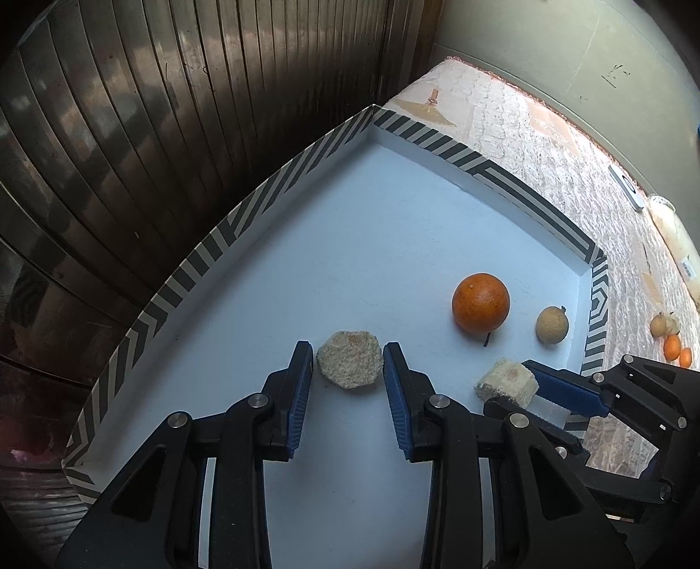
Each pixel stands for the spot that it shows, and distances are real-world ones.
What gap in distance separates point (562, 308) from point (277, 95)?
0.34 meters

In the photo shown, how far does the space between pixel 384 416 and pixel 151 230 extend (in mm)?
232

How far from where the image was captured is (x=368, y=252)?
0.532ft

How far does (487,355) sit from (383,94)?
610 mm

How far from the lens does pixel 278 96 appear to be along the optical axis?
0.25m

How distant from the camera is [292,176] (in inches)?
5.94

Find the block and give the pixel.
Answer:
(508, 381)

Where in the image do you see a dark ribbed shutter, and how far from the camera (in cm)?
(174,131), 16.1 cm

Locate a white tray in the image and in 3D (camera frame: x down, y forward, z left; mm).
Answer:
(304, 245), at (-23, 161, 27)

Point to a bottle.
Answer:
[675, 233]

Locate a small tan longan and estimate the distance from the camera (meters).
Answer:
(551,325), 0.130 meters

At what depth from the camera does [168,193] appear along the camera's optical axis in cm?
19.0

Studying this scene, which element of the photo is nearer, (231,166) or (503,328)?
(503,328)

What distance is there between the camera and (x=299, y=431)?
3.28 inches

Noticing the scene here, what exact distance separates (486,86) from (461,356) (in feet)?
1.52

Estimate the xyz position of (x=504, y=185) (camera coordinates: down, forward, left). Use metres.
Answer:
(-0.073, 0.168, -0.115)

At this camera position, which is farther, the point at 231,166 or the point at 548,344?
the point at 231,166

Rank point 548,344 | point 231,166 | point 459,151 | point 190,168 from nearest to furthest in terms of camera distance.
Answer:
1. point 548,344
2. point 459,151
3. point 190,168
4. point 231,166

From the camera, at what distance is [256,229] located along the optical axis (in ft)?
0.49

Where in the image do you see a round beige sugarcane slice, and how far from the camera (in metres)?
(350,360), 0.117 metres

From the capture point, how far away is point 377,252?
6.41 inches

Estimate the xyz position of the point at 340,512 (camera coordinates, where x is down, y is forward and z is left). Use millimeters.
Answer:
(115, 101, 4)

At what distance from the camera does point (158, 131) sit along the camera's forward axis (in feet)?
0.47
